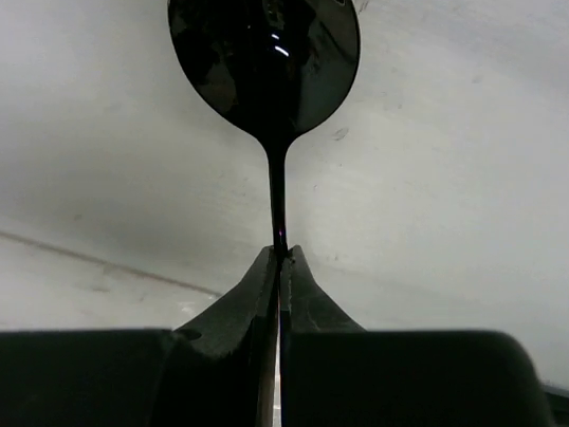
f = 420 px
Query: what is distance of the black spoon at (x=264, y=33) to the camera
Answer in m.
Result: approximately 0.105 metres
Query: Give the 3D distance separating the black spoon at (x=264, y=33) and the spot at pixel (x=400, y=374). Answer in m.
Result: approximately 0.095 metres
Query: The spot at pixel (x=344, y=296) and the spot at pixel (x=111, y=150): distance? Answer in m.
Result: approximately 0.137 metres
